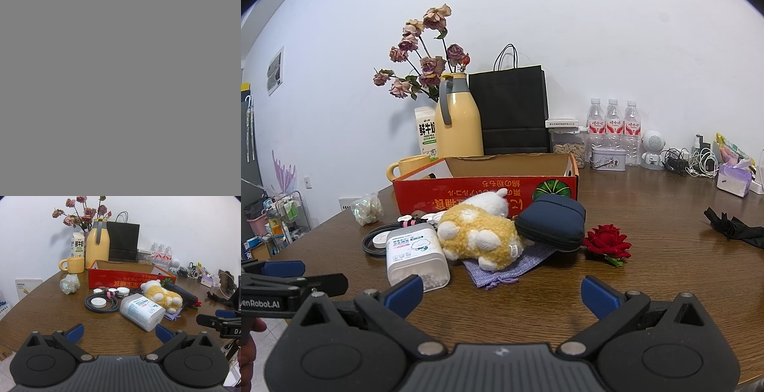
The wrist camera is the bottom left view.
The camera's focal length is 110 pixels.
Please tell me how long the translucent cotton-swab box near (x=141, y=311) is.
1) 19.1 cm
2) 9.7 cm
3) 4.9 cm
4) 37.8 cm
2
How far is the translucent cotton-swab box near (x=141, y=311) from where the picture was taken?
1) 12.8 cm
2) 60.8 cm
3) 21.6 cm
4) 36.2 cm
3
